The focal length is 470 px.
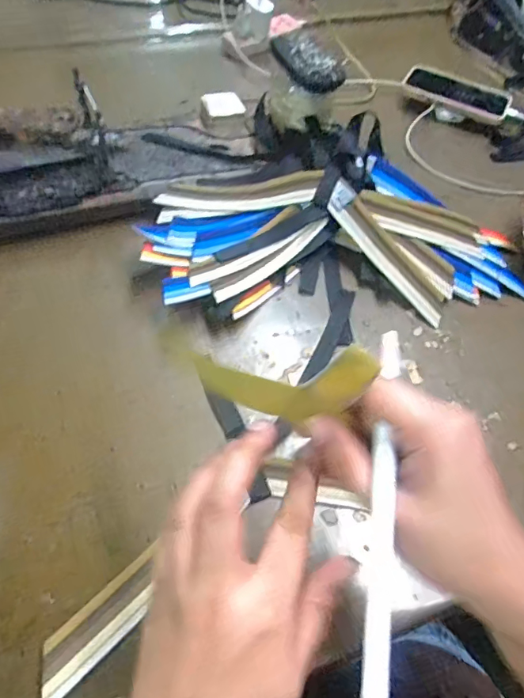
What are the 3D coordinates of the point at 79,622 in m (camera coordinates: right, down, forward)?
(-0.117, 0.176, 0.303)

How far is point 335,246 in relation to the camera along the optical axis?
1.685 ft

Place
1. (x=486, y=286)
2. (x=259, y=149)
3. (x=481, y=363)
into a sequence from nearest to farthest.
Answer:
(x=481, y=363), (x=486, y=286), (x=259, y=149)

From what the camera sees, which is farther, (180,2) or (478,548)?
(180,2)

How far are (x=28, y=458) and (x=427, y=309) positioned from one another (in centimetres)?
38.3

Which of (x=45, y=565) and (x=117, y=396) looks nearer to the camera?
(x=45, y=565)

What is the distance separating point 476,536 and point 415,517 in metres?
0.026

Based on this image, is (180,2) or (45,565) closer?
(45,565)

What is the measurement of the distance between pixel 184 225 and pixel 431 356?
0.903 ft

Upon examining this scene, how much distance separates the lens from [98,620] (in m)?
0.306

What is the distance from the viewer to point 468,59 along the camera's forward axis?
865mm

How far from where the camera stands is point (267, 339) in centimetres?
44.6

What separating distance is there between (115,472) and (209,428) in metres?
0.078

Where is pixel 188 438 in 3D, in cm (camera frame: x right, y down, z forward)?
(-5.8, 7.1, 37.5)

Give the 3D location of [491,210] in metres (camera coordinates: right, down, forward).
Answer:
(0.298, -0.180, 0.612)

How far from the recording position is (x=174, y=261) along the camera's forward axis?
1.507 ft

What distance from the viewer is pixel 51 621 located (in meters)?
0.306

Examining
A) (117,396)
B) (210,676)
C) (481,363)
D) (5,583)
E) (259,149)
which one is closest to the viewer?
(210,676)

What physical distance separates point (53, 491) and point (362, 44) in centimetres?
119.8

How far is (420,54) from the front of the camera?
1033mm

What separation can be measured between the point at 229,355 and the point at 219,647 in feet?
0.881

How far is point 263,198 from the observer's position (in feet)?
1.661

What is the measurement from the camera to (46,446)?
373mm
